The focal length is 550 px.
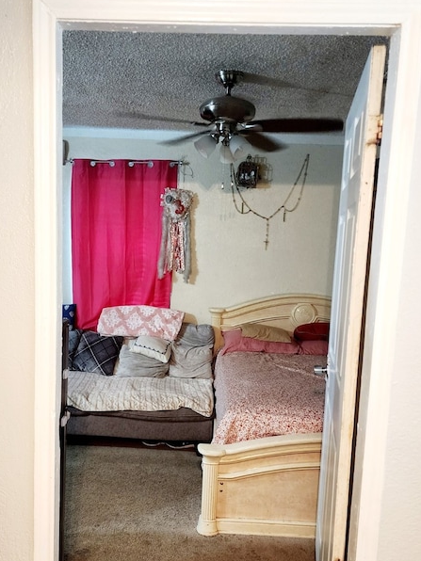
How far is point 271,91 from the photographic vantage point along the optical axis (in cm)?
356

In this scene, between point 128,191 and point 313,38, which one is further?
point 128,191

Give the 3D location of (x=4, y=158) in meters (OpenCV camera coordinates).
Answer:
(-0.58, -0.34, 1.55)

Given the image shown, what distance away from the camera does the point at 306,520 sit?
9.20 ft

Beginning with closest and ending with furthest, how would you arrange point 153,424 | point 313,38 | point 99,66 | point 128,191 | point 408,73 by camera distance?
point 408,73 → point 313,38 → point 99,66 → point 153,424 → point 128,191

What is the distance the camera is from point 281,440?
2.75m

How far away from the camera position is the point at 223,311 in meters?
4.94

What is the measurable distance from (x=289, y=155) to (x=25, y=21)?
3.61 m

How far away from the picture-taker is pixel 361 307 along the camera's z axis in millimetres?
1708

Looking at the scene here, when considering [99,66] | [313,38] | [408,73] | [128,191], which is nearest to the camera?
[408,73]

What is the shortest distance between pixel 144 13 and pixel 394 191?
0.82 meters

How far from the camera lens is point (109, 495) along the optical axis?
125 inches

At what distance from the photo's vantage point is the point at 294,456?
2755mm

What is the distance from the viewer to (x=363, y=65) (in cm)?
297

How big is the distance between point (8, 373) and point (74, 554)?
143 cm

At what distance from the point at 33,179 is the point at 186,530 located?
2.09 metres

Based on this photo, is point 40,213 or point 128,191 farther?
point 128,191

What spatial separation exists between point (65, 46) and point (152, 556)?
2535mm

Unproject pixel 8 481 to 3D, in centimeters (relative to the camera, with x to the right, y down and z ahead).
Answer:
(-61, 61, 160)

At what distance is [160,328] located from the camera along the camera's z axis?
4787 mm

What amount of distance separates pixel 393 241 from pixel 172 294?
3.55 m

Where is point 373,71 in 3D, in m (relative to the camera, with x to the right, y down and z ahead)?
(0.46, -0.59, 1.66)

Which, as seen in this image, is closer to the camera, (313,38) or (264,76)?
(313,38)
